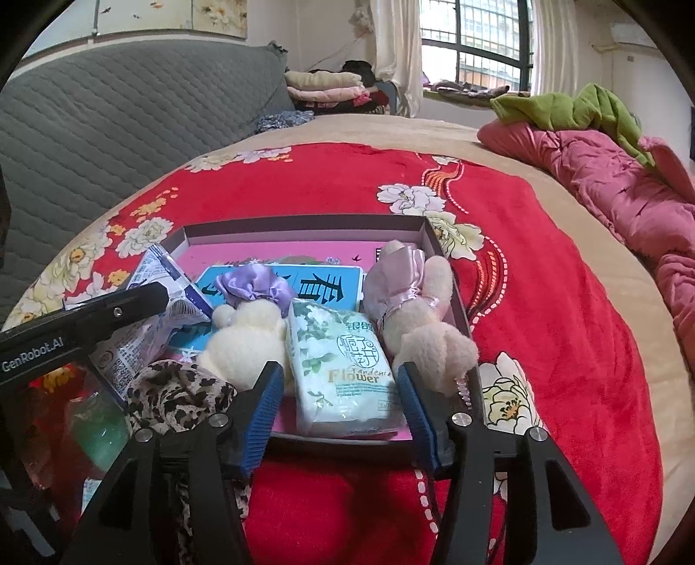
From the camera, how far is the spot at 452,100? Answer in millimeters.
Somewhere near 1947 mm.
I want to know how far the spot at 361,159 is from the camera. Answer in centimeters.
Its depth is about 48.7 cm.
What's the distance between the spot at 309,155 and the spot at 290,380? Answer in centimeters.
I'd say 51.7 cm.
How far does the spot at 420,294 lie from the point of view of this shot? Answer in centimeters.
I'd estimate 14.1 cm.
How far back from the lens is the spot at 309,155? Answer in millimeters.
It's roughly 514 mm from the lens.
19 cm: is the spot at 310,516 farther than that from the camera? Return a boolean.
False
